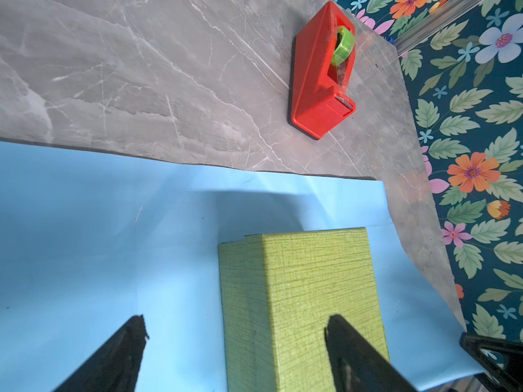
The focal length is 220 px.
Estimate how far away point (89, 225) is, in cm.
16.6
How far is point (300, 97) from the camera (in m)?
0.298
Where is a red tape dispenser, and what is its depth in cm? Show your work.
Position in the image: (323, 105)
Edge pixels: (292, 70), (351, 70)
Span in the image = 351 − 292 = 59 px
Physical span ≈ 7.9 cm
Depth = focal length × physical span / span in the image = 220 × 7.9 / 59 = 29.5 cm
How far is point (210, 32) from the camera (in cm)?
26.5
